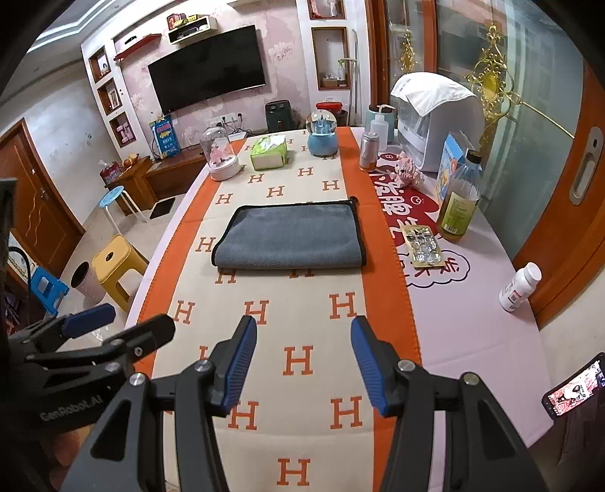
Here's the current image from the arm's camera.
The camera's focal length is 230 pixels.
Operator: depth from camera for the surface at (131, 201)
Robot: 1.888 metres
Operator: please estimate depth for the surface at (363, 246)
Robot: 0.412 metres
Operator: Estimate the real-world distance between the surface at (400, 296) and the surface at (367, 154).
Robot: 0.414 metres
Operator: Is the surface at (400, 296) farther from the camera than the surface at (367, 154), or is it the other way around?
Robot: the surface at (367, 154)
Operator: In the actual world, the surface at (153, 395) is how far from the surface at (447, 246)?
Robot: 0.524 metres
Operator: Check: the surface at (447, 246) nearer than 0.2 metres to camera? Write 1 for yes and 0 for no.
Robot: 0
Operator: Which is nearer to us in this shot, the surface at (120, 225) or the surface at (153, 395)?
Robot: the surface at (153, 395)
